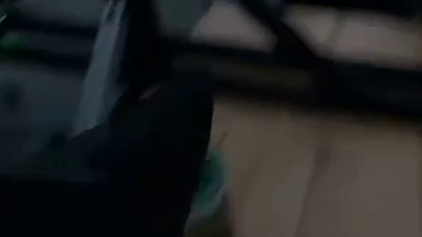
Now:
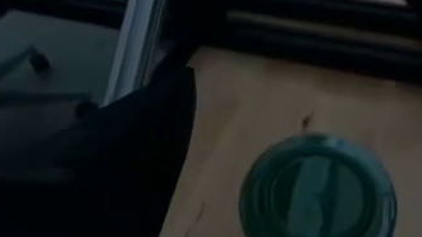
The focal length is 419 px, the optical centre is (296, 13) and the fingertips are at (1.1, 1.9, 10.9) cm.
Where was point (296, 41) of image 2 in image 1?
[220, 79]
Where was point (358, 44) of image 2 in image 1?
[264, 79]
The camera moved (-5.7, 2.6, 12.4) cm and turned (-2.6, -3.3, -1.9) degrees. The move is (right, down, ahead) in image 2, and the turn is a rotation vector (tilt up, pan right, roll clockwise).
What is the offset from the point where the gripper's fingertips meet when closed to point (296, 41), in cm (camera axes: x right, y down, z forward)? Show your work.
In image 1: (220, 79)
Lens distortion: small
With the camera's turn undone = (220, 79) rotated by (2.6, 3.3, 1.9) degrees = (243, 57)
Parallax in x = 243 − 296 = -53 px
Pixels from centre = 243 − 296 = -53 px
Depth = (focal length × move right − pixels from centre × move ahead) ÷ parallax = (419 × (-5.7) − (-53) × 12.4) ÷ (-53) = (-2388.3 − (-657.2)) ÷ (-53) = -1731.1 ÷ (-53) = 32.7 cm
Right of the camera = (x − centre x) × depth ÷ focal length = (296 − 296) × 32.7 ÷ 419 = 0.0 cm
Down from the camera = (y − centre y) × depth ÷ focal length = (41 − 13) × 32.7 ÷ 419 = 2.2 cm
Offset = (right, down, depth) − fingertips = (0.0, 2.2, 32.7) − (1.1, 1.9, 10.9) = (-1.1, 0.3, 21.8) cm
Is that point where the fingertips would close? no
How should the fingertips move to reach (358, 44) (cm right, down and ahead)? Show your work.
In image 1: (264, 79)
Lens distortion: small
With the camera's turn undone = (264, 79) rotated by (2.6, 3.3, 1.9) degrees = (286, 59)
Parallax in x = 286 − 358 = -72 px
Pixels from centre = 286 − 296 = -10 px
Depth = (focal length × move right − pixels from centre × move ahead) ÷ parallax = (419 × (-5.7) − (-10) × 12.4) ÷ (-72) = (-2388.3 − (-124)) ÷ (-72) = -2264.3 ÷ (-72) = 31.4 cm
Right of the camera = (x − centre x) × depth ÷ focal length = (358 − 296) × 31.4 ÷ 419 = 4.6 cm
Down from the camera = (y − centre y) × depth ÷ focal length = (44 − 13) × 31.4 ÷ 419 = 2.3 cm
Offset = (right, down, depth) − fingertips = (4.6, 2.3, 31.4) − (1.1, 1.9, 10.9) = (3.5, 0.4, 20.5) cm
Is that point where the fingertips would close? no
